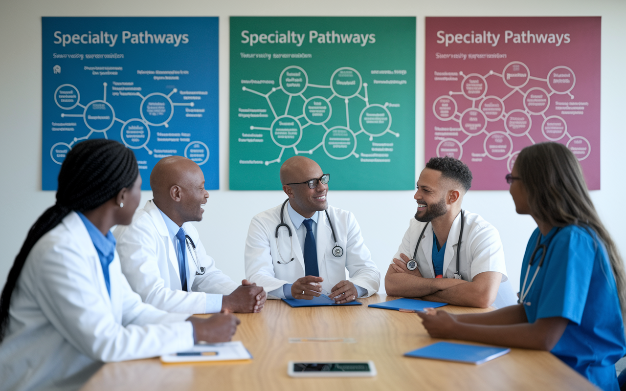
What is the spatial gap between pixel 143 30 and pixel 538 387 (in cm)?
376

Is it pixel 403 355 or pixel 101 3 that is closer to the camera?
pixel 403 355

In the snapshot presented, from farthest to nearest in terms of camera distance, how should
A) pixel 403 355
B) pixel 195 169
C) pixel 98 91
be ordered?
pixel 98 91, pixel 195 169, pixel 403 355

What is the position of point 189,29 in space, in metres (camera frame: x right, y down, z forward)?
(-1.01, -1.36, 3.82)

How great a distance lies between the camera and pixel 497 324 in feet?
5.93

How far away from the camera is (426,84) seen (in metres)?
3.86

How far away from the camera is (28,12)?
383 centimetres

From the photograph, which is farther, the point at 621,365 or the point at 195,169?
the point at 621,365

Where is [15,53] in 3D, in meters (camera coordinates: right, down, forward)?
(-2.43, -1.17, 3.83)

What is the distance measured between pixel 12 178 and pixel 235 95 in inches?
77.3

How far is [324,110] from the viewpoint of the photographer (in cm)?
387

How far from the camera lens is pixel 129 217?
161cm

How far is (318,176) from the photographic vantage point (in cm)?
292

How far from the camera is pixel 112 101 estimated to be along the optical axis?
385 cm

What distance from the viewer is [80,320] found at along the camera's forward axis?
130 centimetres

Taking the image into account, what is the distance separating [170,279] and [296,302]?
0.66 metres

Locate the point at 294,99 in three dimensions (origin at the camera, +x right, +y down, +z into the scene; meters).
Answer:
(-0.15, -0.79, 3.85)

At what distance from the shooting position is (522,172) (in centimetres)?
167

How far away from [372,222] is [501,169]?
45.3 inches

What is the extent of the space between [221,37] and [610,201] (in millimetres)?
3508

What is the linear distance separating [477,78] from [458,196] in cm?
160

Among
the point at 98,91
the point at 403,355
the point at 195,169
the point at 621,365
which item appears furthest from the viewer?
the point at 98,91

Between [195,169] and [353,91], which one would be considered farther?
[353,91]
